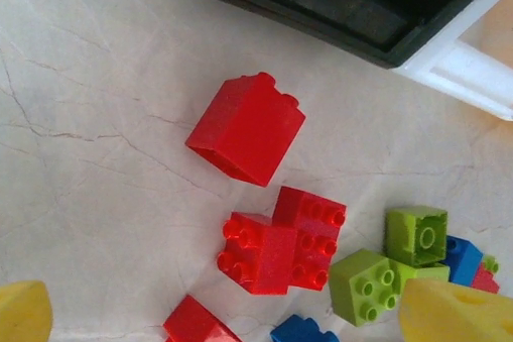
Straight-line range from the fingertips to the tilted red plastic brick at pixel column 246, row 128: 3.4 inches.
